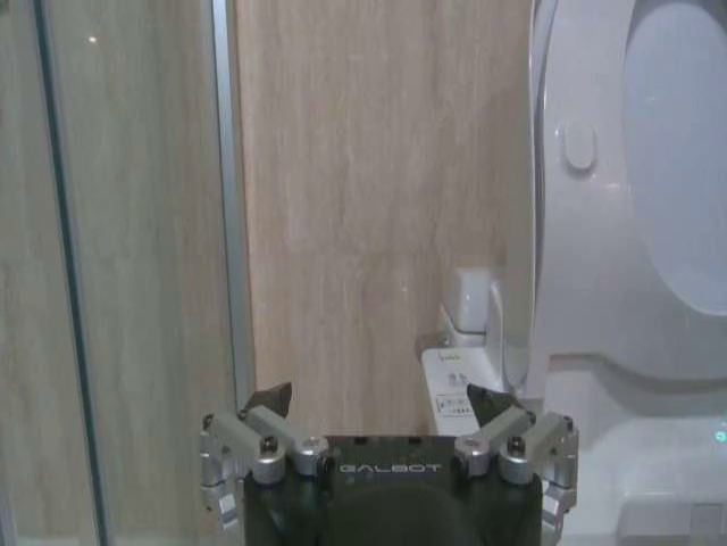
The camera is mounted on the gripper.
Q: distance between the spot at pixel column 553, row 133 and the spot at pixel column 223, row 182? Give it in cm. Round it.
~56 cm
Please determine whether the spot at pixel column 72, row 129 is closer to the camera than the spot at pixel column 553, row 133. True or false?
false
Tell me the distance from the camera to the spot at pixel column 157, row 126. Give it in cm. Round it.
~68 cm
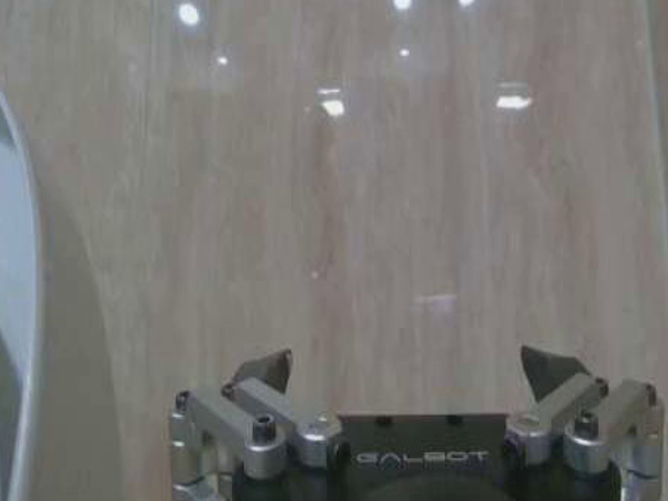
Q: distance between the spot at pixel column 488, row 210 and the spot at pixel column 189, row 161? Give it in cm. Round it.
~29 cm
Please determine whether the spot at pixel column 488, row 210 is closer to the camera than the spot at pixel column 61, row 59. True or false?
true
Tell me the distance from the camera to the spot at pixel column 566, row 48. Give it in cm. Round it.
~44 cm
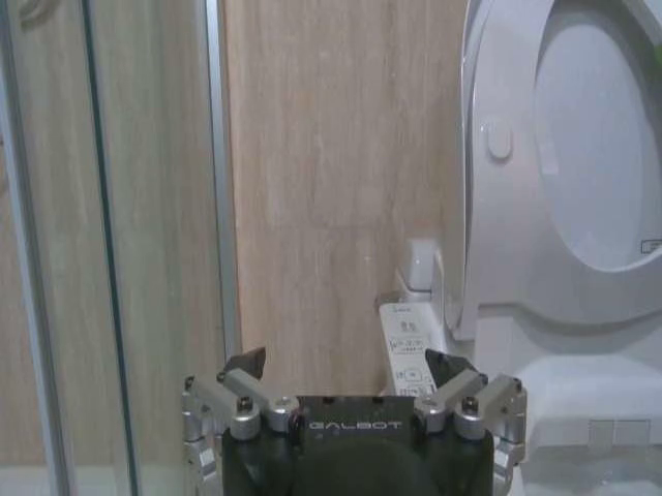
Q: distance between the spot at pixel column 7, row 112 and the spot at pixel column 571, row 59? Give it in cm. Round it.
~67 cm
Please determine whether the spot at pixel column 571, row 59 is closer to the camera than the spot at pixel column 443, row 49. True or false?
true
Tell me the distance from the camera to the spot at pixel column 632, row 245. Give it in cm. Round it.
~49 cm
